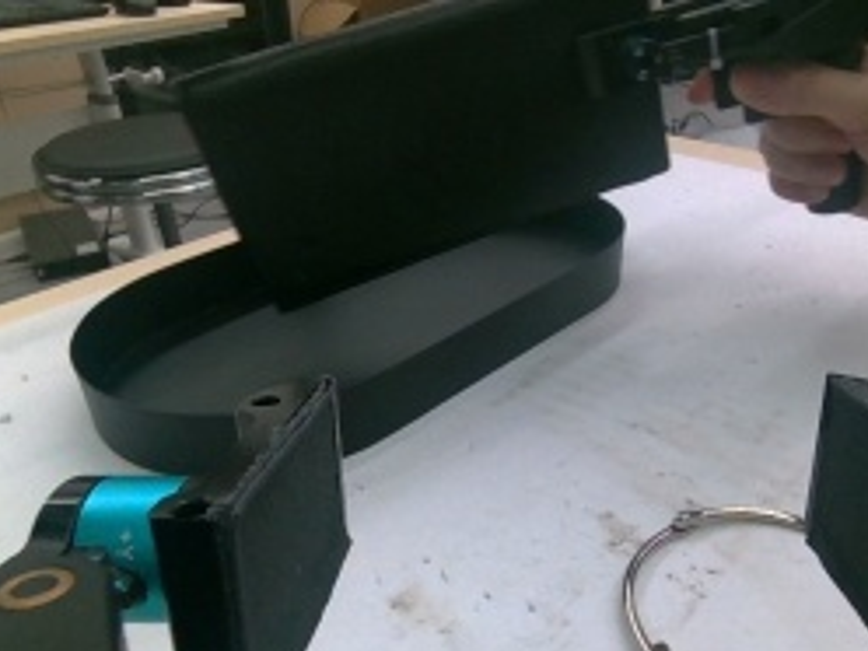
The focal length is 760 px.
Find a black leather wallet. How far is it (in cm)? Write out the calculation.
Position in the image: (400, 134)
Opposite edges: (221, 197), (580, 78)
Span in pixels = √((580 − 221)² + (197 − 78)²) = 378 px
Physical span ≈ 15.5 cm
Distance from the camera = focal length × physical span / span in pixels = 760 × 15.5 / 378 = 31.2 cm
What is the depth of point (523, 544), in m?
0.26
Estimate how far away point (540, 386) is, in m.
0.34
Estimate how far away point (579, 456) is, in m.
0.29
